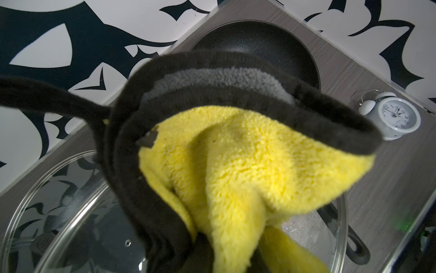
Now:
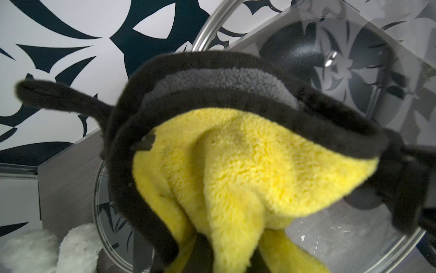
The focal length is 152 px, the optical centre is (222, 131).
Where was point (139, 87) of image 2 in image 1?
on the gripper
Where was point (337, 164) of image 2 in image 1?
moved
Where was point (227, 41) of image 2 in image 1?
[155, 53]
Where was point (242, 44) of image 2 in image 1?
[174, 52]
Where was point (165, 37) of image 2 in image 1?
[69, 64]
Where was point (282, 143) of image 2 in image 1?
moved
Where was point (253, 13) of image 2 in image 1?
[176, 19]
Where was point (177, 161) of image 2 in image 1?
moved
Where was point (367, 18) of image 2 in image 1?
[290, 11]
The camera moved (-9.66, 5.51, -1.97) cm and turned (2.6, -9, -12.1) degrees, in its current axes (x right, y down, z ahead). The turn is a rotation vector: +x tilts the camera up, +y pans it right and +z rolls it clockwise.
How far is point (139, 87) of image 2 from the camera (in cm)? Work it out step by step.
In image 1: it moves with the camera, so can't triangulate
Depth ≈ 6.3 cm
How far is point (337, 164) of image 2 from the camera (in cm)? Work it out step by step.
In image 1: it moved, so can't triangulate
Depth ≈ 5.1 cm
